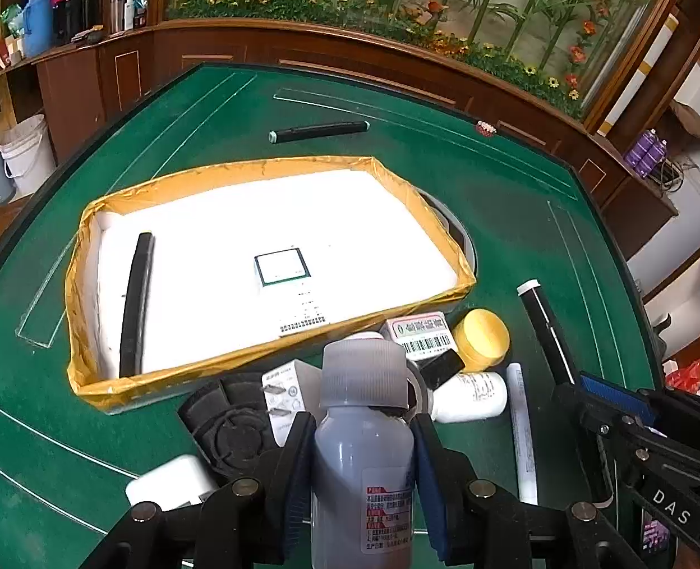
**Question:** Distance of point (192, 249) from the lens (centimetres)? Return JSON.
**Answer:** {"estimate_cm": 27.0}

**Question:** What's the distance from my viewpoint to point (627, 151) (centimetres)? Return JSON.
**Answer:** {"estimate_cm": 107.1}

**Question:** does point (184, 266) sit further than 20 cm away from the lens
Return JSON.
**Answer:** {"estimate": true}

**Question:** Identify whichever of point (234, 420) and point (469, 501) lies farther from the camera. Return JSON.
**Answer:** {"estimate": "point (234, 420)"}

